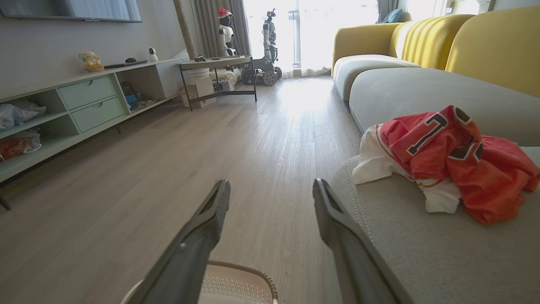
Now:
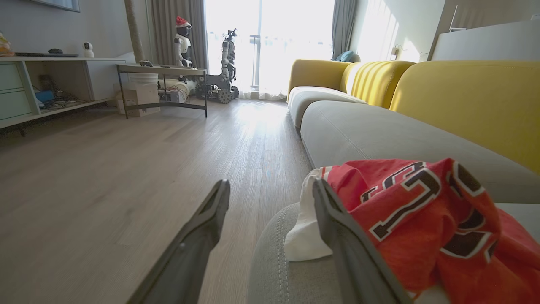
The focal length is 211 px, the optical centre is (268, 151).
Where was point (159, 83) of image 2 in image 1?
[211, 75]
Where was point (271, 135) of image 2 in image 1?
[319, 110]
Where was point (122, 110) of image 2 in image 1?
[187, 104]
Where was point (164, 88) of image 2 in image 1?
[216, 79]
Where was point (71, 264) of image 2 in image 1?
[188, 215]
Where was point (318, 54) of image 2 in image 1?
[362, 18]
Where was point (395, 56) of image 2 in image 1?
[450, 9]
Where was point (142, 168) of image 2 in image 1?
[216, 149]
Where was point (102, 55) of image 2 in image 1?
[162, 57]
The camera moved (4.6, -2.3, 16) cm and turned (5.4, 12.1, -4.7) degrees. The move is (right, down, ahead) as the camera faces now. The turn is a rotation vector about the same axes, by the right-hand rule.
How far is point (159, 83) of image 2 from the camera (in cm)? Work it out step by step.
Match in image 1: (211, 75)
Lens distortion: small
With the camera's turn undone = (211, 75) rotated by (-5.4, -12.1, 4.7) degrees = (168, 85)
Shift in x = 168 − 159 = 9 px, too small to triangulate
Estimated depth ≈ 262.5 cm
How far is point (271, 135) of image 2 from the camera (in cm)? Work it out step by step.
Match in image 1: (319, 110)
Lens distortion: small
With the camera's turn undone = (319, 110) rotated by (-5.4, -12.1, 4.7) degrees = (275, 134)
Shift in x = 275 − 271 = 4 px, too small to triangulate
Estimated depth ≈ 186.7 cm
